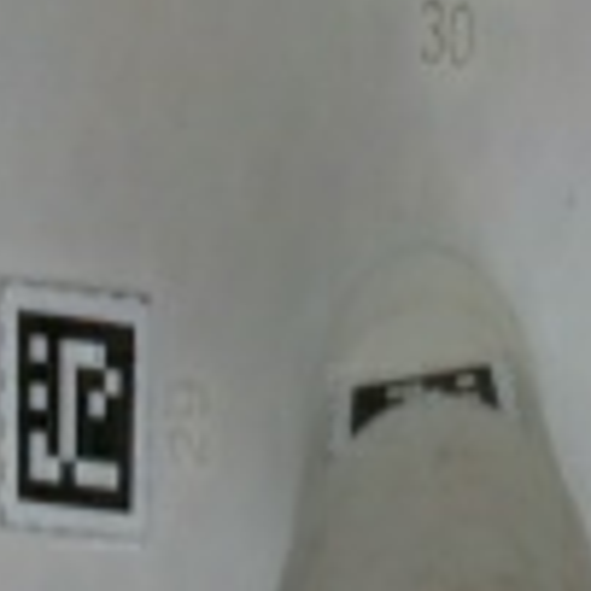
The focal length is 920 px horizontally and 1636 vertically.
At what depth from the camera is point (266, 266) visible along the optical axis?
0.167m

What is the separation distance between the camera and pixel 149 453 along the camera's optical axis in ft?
0.570

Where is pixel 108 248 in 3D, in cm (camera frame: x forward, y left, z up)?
(16.9, 3.2, 0.5)

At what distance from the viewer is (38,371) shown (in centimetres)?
17.4

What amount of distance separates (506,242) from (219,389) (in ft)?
0.177

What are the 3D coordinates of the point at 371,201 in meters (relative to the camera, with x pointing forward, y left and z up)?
(0.164, -0.013, 0.009)

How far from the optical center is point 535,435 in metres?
0.117

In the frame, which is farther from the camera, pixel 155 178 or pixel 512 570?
pixel 155 178

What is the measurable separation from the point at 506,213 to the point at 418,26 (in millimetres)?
24

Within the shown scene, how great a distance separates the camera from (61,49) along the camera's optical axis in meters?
0.166

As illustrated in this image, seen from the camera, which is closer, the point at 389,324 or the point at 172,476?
the point at 389,324

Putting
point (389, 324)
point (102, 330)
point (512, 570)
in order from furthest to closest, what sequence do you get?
point (102, 330)
point (389, 324)
point (512, 570)

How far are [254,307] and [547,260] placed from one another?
0.173 ft

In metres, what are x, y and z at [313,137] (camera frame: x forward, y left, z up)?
(0.163, -0.003, 0.016)

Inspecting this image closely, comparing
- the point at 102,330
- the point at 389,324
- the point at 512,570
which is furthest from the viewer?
the point at 102,330

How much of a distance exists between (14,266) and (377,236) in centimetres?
6.3

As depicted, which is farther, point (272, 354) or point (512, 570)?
point (272, 354)

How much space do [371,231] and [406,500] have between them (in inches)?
2.87

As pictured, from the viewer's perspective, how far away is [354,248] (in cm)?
16.5

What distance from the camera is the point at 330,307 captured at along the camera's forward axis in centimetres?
16.7

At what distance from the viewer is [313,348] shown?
0.168m

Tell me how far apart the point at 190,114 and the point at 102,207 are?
0.060 feet

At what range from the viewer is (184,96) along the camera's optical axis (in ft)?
0.540
